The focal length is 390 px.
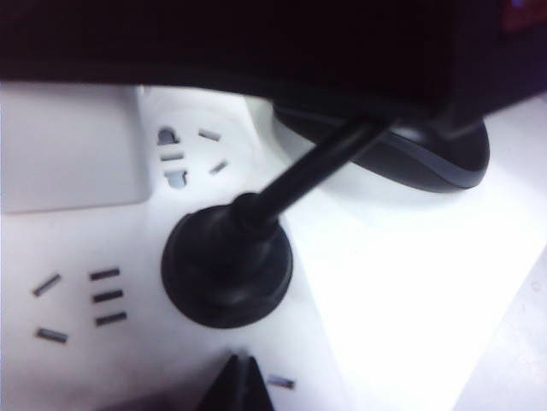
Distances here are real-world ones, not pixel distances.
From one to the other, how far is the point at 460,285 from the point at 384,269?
3.2 cm

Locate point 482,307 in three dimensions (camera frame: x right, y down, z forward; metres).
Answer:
(0.080, 0.040, 0.154)

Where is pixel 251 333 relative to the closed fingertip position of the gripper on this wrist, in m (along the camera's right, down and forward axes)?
(0.001, -0.001, 0.017)

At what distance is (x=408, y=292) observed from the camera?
151mm

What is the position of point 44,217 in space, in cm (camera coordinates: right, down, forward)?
(-6.8, 0.3, 11.2)

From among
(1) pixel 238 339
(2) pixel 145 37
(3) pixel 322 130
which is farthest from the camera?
(3) pixel 322 130

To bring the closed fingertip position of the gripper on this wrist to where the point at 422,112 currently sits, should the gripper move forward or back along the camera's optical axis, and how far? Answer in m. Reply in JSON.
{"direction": "back", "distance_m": 0.042}

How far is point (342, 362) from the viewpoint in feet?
0.430

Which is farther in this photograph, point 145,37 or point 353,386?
point 353,386

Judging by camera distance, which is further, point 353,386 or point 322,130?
point 322,130

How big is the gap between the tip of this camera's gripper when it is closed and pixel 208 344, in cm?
1.4

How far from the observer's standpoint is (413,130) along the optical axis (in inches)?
6.29

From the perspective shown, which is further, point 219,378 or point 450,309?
point 450,309

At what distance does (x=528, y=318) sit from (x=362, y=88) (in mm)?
151

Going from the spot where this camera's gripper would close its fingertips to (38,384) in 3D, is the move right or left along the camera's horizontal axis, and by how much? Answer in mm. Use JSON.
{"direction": "left", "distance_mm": 50}

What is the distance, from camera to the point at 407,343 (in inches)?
5.53

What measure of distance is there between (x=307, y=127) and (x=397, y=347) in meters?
0.096

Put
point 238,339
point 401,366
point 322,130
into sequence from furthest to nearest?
point 322,130 > point 401,366 > point 238,339

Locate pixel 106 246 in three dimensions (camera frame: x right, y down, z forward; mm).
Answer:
(-50, 11, 113)

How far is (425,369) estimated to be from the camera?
137mm

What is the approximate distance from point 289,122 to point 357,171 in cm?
3.8

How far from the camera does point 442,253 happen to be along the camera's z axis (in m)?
0.163

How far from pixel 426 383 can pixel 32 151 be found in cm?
13.8

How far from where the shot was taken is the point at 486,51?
1.83 inches

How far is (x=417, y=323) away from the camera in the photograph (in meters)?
0.145

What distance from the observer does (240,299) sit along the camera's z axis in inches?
4.16

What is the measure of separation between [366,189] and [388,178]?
13 mm
